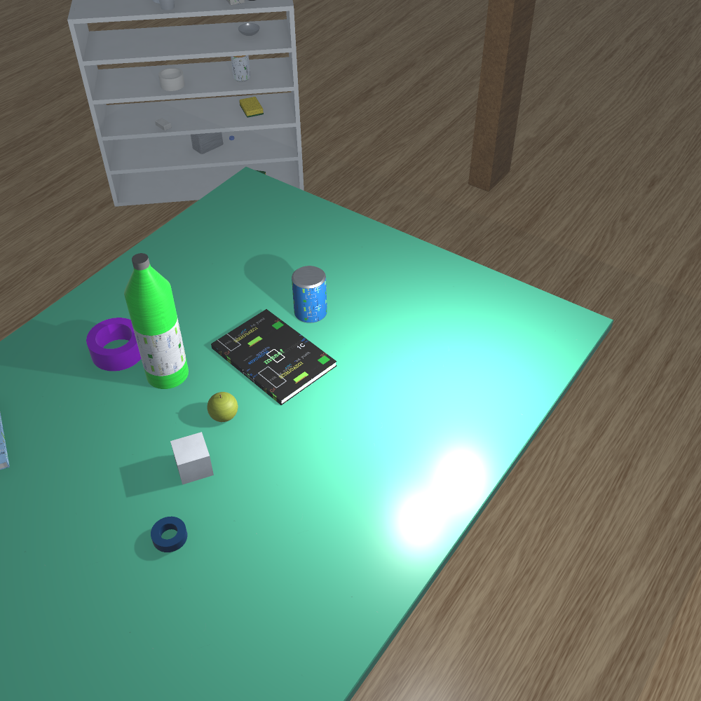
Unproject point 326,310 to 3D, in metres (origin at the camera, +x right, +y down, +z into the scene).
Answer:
(-0.054, -0.090, 1.867)

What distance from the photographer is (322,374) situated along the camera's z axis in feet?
5.74

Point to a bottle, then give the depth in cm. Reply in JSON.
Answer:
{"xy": [155, 325], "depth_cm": 160.0}

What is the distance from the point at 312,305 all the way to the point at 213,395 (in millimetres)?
313

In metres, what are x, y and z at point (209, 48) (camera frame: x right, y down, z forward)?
(-0.518, -1.115, 3.084)

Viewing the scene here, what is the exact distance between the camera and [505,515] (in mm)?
2409

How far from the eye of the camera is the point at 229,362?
1.77 meters

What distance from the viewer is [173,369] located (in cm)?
169.6

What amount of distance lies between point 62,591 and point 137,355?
536 mm

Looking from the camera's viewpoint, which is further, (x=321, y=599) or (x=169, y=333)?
(x=169, y=333)

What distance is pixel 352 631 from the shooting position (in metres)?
1.36

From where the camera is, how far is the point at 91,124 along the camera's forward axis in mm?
3926

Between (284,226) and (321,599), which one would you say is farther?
(284,226)

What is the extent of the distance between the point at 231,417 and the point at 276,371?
0.502 feet

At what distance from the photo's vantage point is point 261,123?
3303 millimetres

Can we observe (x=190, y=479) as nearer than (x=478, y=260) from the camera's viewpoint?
Yes

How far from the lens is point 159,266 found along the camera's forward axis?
6.567 ft

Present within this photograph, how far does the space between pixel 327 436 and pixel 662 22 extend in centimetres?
401.0
